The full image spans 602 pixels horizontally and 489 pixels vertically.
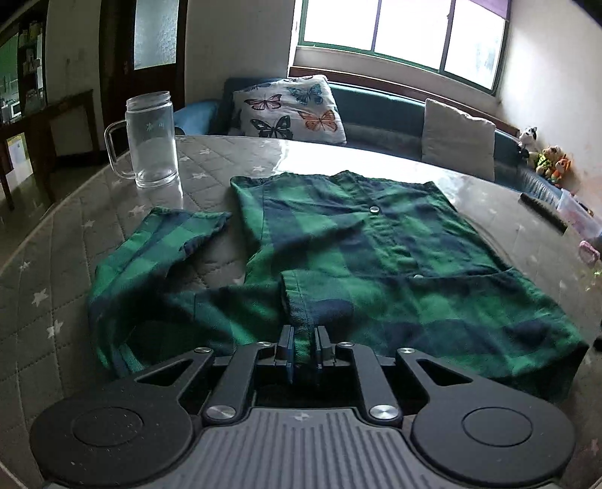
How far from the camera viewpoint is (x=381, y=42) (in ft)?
6.322

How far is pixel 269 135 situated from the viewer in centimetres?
140.9

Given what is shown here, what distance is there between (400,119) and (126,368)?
1986mm

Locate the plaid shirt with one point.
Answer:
[358,256]

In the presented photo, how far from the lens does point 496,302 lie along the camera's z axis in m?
0.260

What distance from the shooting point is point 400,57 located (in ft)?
6.562

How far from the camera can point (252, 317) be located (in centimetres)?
20.2

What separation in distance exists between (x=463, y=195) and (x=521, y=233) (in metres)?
0.146

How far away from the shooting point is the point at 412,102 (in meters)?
1.591

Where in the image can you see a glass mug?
(152, 138)

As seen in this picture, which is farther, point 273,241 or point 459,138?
point 459,138

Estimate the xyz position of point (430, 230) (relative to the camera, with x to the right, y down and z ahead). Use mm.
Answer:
(181, -46, 370)

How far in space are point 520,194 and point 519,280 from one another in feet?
1.707

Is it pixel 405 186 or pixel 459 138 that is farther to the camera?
pixel 459 138

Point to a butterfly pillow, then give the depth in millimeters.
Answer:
[289, 109], 1433 millimeters

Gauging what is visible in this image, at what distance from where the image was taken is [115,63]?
1.566 m

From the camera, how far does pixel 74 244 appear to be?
10.55 inches

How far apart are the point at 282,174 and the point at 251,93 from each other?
1375mm

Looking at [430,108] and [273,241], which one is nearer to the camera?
[273,241]

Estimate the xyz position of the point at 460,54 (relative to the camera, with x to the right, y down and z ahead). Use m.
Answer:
(1.533, -2.034, 1.842)

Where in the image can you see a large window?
[406,34]
